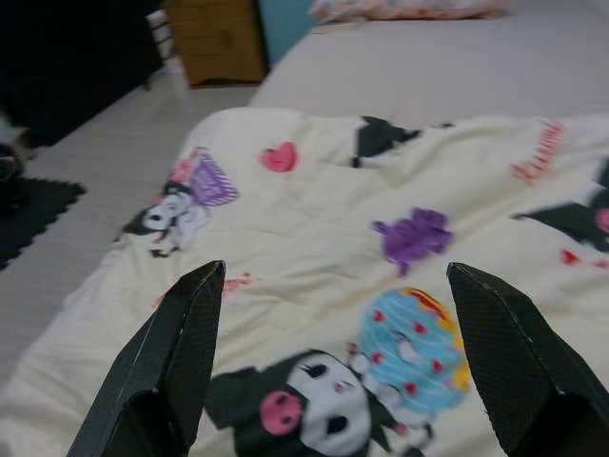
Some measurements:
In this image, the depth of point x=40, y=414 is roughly 45.5 cm.
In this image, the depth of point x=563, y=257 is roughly 47.8 cm.
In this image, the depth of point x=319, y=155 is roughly 67.5 cm.
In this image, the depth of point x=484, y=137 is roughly 62.7 cm.
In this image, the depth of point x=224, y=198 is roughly 64.9 cm.
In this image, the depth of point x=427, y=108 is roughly 76.5 cm.
